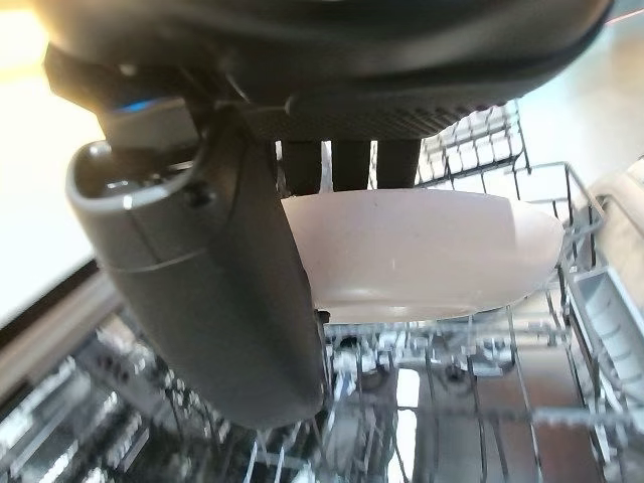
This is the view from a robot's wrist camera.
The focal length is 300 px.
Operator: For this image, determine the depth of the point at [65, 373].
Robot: 8.5 inches.
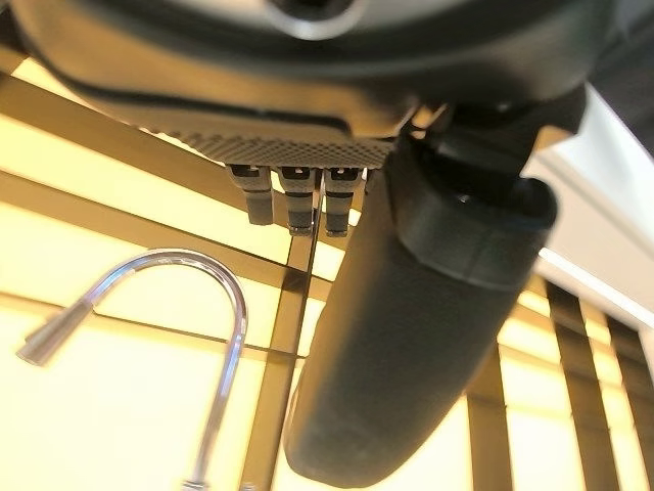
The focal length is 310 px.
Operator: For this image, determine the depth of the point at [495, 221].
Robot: 2.0 inches.
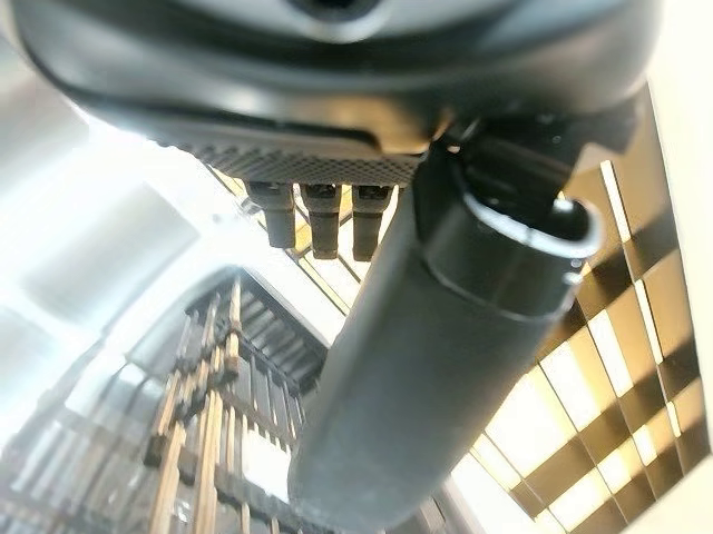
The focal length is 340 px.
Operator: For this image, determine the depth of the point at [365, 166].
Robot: 2.7 inches.
